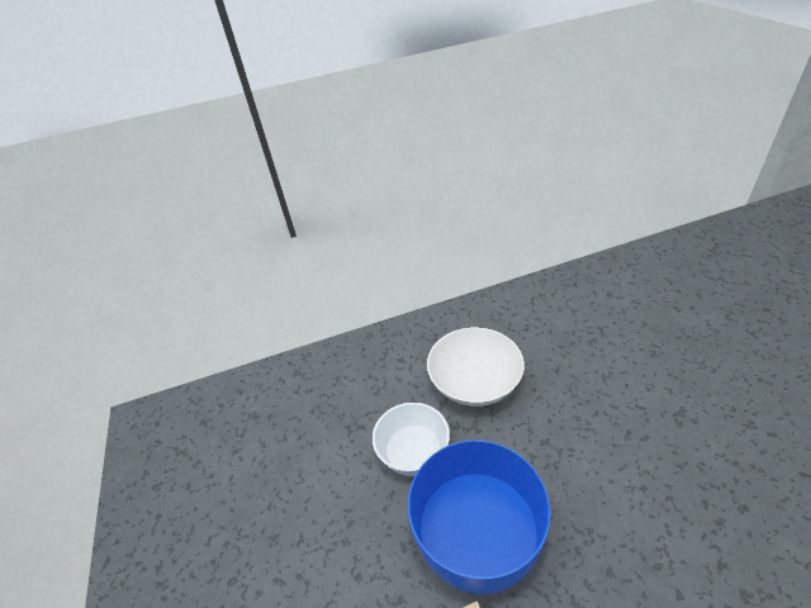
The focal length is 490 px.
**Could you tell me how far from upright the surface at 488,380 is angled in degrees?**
89

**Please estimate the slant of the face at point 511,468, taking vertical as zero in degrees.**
5

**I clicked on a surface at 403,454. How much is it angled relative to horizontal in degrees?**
0

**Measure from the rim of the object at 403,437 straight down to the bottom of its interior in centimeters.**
4.0

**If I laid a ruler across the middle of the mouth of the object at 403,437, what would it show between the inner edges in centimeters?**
10.8

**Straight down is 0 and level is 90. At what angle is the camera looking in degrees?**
47

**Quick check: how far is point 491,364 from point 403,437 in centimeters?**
20.3

